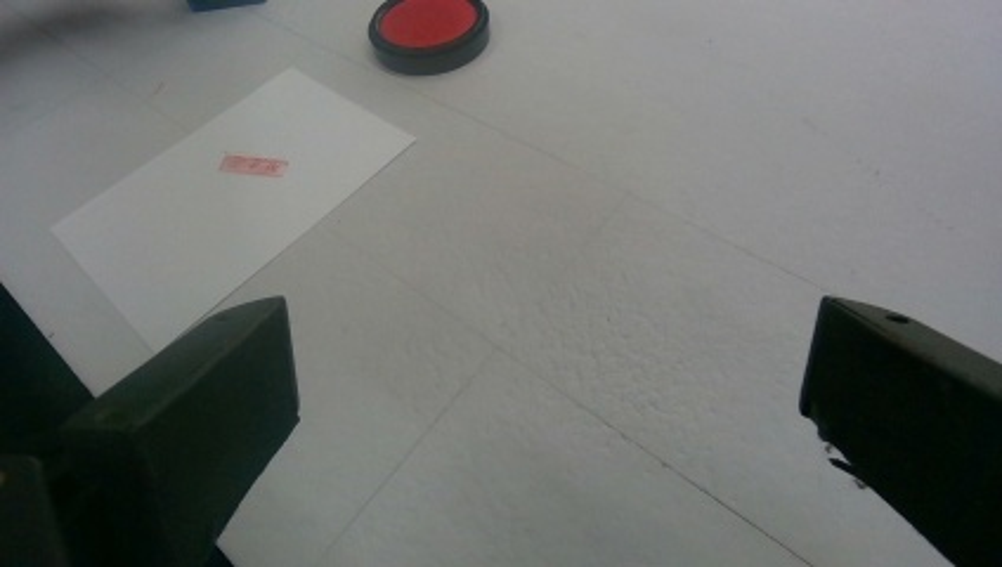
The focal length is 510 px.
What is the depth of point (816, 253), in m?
0.200
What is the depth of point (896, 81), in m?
0.247
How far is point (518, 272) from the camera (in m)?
0.208
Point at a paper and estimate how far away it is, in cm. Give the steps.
Position in the image: (176, 235)
Opposite edges: (104, 290), (340, 97)
Size in the image = √((340 - 104)² + (290 - 97)²) = 305 px
True size ≈ 14.5 cm
Depth = focal length · true size / size in the image = 510 · 14.5 / 305 = 24.2 cm
